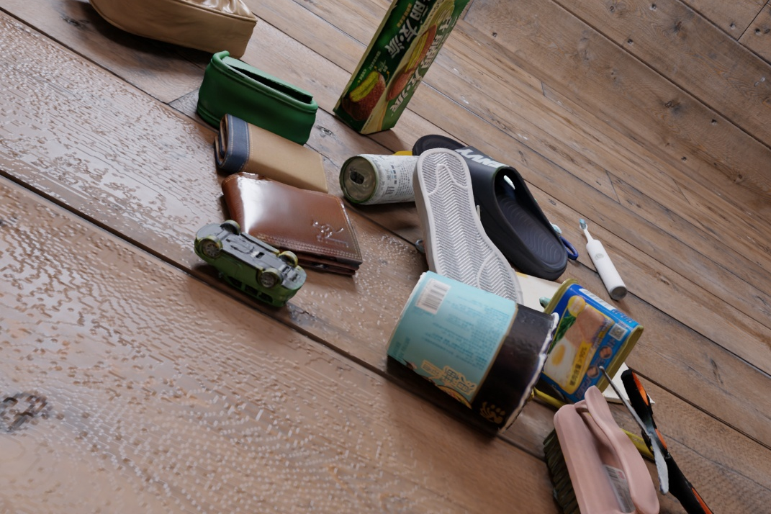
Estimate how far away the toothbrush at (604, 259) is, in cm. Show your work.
Opposite edges: (580, 219), (622, 299)
True size parallel to the image plane ≈ 14.6 cm
Size in the image = √((622 − 580)² + (299 − 219)²) = 90 px
Focal length ≈ 660 px
Depth = focal length × true size / size in the image = 660 × 14.6 / 90 = 107.1 cm
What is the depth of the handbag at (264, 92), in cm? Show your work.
Opposite edges: (202, 79), (310, 133)
True size parallel to the image plane ≈ 14.1 cm
Size in the image = √((310 − 202)² + (133 − 79)²) = 121 px
Depth = focal length × true size / size in the image = 660 × 14.1 / 121 = 76.9 cm
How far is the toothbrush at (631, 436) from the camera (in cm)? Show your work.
Opposite edges: (534, 391), (651, 452)
True size parallel to the image plane ≈ 12.8 cm
Size in the image = √((651 − 534)² + (452 − 391)²) = 132 px
Depth = focal length × true size / size in the image = 660 × 12.8 / 132 = 64.0 cm
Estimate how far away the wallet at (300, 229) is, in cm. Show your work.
Opposite edges: (226, 204), (357, 240)
True size parallel to the image plane ≈ 12.8 cm
Size in the image = √((357 − 226)² + (240 − 204)²) = 136 px
Depth = focal length × true size / size in the image = 660 × 12.8 / 136 = 62.1 cm
